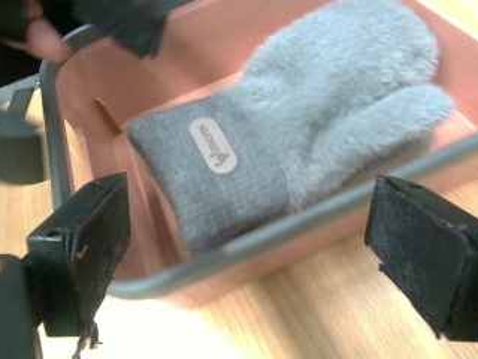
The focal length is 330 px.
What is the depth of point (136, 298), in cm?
12.3
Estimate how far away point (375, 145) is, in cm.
17.6
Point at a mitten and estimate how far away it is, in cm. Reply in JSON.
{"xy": [296, 127], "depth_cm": 18.2}
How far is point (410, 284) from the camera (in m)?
0.08
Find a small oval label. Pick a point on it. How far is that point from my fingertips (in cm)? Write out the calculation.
Where the fingertips would meet: at (241, 198), depth ≈ 11.2 cm
Small oval label: at (212, 144), depth ≈ 17.4 cm
Forward = object depth − fingertip depth = 17.4 − 11.2 = 6.2 cm
Right of the fingertips ≈ -1.1 cm
Down from the fingertips ≈ -2.5 cm
Distance = √(forward² + right² + down²) = √(6.2² + (-1.1)² + (-2.5)²) = 6.8 cm
